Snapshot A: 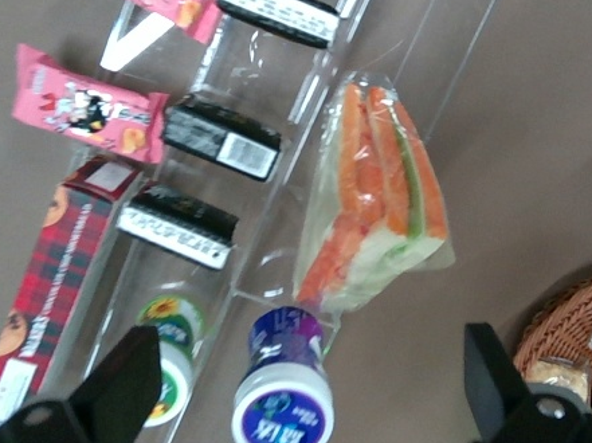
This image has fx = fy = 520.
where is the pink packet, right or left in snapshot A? left
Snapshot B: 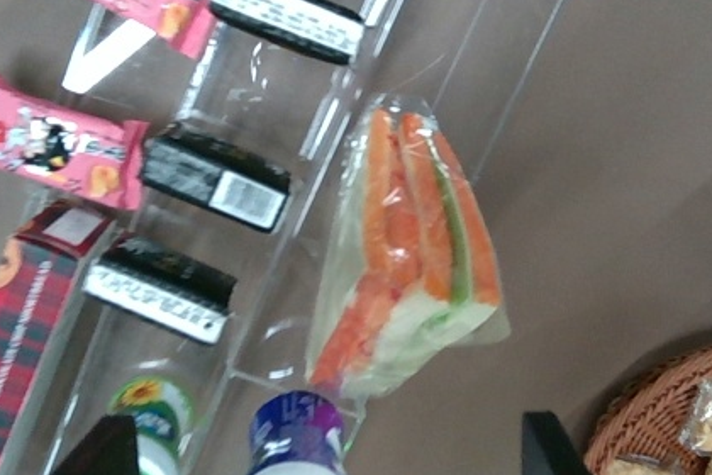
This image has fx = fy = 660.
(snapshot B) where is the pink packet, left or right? left
